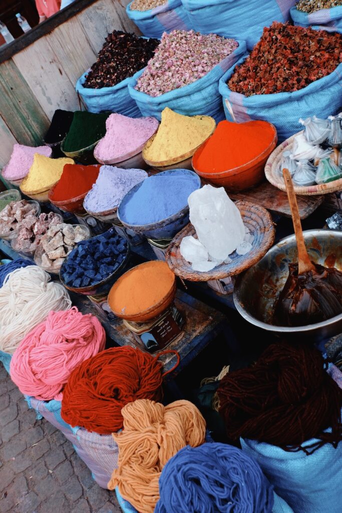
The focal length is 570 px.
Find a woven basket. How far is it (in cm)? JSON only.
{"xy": [239, 261], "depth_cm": 141.7}
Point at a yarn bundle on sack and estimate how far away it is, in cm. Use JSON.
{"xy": [109, 388], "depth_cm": 147.4}
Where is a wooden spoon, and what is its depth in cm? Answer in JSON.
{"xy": [297, 226], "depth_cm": 129.3}
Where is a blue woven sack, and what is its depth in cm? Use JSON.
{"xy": [190, 93], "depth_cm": 198.5}
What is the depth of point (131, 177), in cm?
195.9
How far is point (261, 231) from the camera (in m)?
1.471
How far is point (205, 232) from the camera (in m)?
1.429
